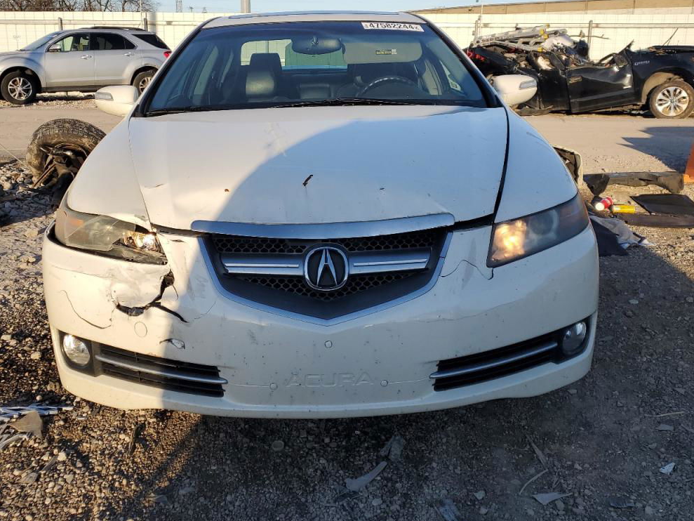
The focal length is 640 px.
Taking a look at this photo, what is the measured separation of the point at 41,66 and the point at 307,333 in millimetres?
14152

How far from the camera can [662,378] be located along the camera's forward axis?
273cm

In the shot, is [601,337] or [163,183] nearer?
[163,183]

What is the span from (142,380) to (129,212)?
21.0 inches

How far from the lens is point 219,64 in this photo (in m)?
3.30

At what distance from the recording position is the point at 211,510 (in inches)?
77.7

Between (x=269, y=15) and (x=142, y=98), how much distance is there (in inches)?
46.8

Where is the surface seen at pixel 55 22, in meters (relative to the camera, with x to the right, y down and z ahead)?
(-9.05, -7.36, 19.50)

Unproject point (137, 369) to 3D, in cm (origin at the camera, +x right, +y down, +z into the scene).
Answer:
(-66, 34, 202)

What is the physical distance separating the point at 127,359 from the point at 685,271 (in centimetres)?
339

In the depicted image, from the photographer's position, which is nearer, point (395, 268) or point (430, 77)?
point (395, 268)

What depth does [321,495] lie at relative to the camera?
206 centimetres

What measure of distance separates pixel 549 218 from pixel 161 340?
1.29 m

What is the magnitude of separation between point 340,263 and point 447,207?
38cm

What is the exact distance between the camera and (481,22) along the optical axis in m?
19.7

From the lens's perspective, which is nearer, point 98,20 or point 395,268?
point 395,268

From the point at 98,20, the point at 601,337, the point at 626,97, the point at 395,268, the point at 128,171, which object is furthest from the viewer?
the point at 98,20

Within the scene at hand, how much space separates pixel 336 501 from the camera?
203cm

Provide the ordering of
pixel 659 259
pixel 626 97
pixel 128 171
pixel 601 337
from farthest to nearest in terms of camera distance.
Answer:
pixel 626 97
pixel 659 259
pixel 601 337
pixel 128 171

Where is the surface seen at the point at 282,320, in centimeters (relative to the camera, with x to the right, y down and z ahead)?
(-18, 17, 184)

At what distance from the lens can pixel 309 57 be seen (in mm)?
3373

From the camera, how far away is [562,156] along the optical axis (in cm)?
533

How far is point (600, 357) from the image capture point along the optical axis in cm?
291
